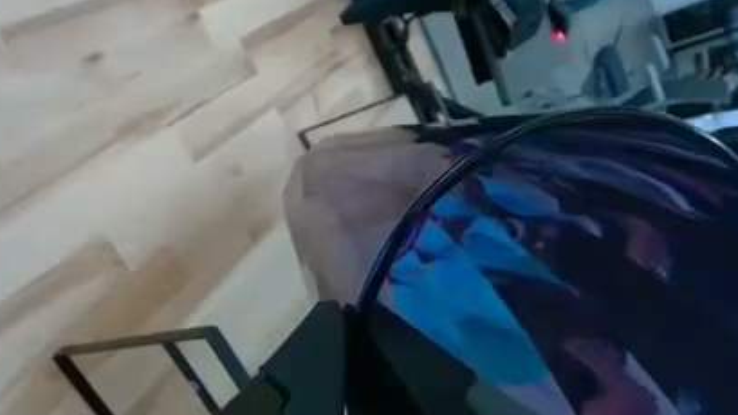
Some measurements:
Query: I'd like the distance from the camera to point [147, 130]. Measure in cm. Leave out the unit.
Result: 50.2
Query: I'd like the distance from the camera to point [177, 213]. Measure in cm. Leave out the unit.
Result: 51.4
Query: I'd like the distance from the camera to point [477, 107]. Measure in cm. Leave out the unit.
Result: 101.1
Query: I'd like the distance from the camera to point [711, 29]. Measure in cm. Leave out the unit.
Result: 392.7
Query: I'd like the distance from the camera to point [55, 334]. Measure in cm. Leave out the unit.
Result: 40.3
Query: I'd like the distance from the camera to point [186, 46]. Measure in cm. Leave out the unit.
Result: 55.8
